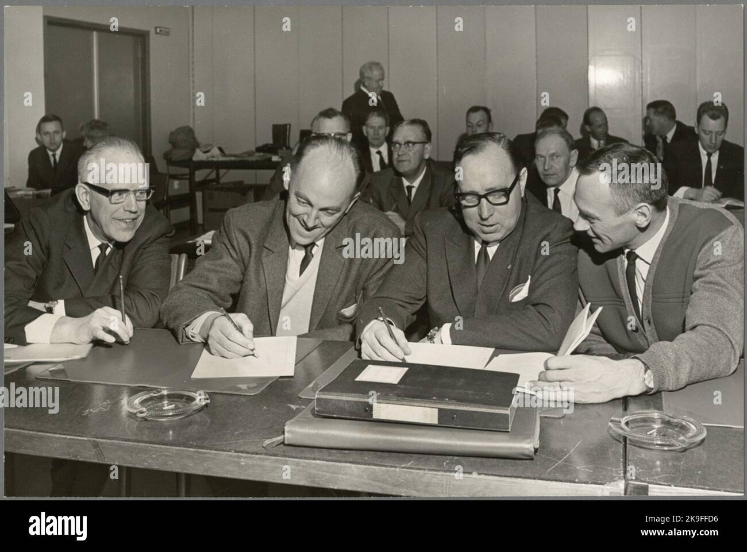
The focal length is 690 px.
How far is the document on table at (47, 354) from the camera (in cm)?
191.5
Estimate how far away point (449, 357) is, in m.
1.847
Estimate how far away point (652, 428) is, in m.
1.408
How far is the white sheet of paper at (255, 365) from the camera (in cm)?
183.6
